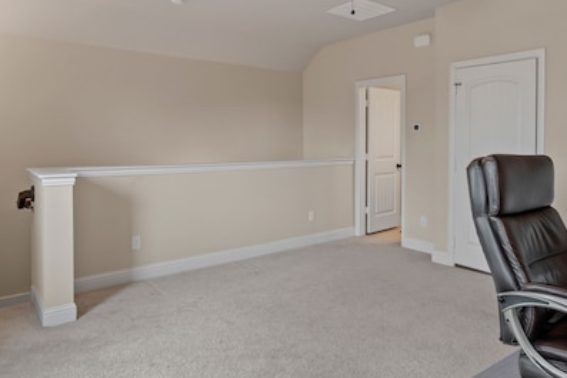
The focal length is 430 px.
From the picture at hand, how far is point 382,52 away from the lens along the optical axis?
5119 mm

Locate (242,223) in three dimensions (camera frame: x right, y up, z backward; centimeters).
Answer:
(-42, -34, -468)

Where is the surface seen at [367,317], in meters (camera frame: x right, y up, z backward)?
(0.61, -0.91, -3.16)

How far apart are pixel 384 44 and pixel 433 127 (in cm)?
124

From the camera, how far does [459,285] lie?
371 cm

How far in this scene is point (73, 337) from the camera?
3.01 meters

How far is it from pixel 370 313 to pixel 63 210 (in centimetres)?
230

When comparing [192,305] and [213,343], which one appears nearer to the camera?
[213,343]

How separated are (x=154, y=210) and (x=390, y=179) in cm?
327

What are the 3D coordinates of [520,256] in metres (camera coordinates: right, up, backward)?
(0.94, -0.26, -1.68)

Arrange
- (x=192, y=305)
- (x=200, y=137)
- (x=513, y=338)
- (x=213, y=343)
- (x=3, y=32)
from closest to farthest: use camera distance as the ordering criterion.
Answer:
(x=513, y=338)
(x=213, y=343)
(x=192, y=305)
(x=3, y=32)
(x=200, y=137)

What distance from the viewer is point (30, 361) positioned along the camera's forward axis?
2.70 metres

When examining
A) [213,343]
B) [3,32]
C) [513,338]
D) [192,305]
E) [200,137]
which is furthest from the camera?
[200,137]

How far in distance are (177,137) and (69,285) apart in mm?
2666

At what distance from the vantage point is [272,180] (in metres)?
4.86

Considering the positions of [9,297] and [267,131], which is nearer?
[9,297]

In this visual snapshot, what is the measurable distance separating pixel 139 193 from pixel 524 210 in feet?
10.5

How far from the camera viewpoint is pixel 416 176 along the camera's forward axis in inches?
191

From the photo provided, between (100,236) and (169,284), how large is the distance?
2.35 ft

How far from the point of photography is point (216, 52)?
554 cm

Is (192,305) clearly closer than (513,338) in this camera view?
No

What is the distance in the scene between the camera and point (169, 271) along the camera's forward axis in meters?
4.26

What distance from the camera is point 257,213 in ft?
15.7
